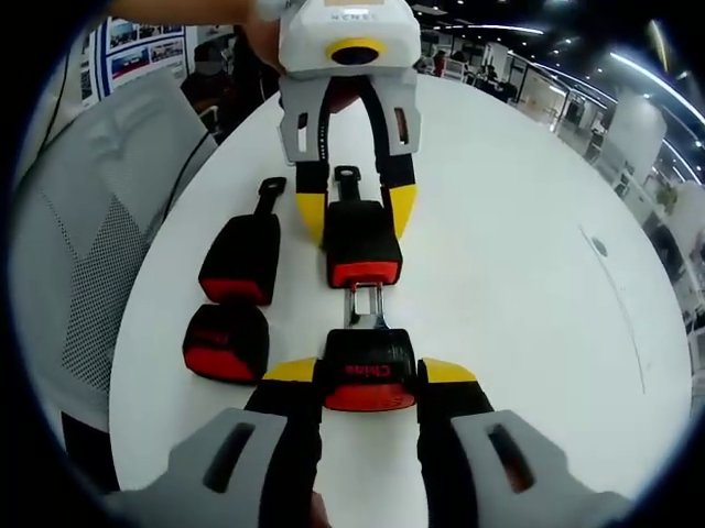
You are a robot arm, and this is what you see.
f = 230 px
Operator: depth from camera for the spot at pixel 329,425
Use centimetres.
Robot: 11.2 centimeters, roughly.
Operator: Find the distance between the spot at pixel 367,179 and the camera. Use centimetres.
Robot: About 26.4 centimeters.
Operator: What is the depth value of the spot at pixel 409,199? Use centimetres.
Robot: Close to 16.8 centimeters.
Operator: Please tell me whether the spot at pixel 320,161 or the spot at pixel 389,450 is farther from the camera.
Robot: It would be the spot at pixel 320,161.
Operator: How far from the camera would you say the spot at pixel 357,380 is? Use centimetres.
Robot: I'd say 10.5 centimeters.
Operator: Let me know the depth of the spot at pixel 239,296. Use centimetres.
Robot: 13.7 centimeters or so.
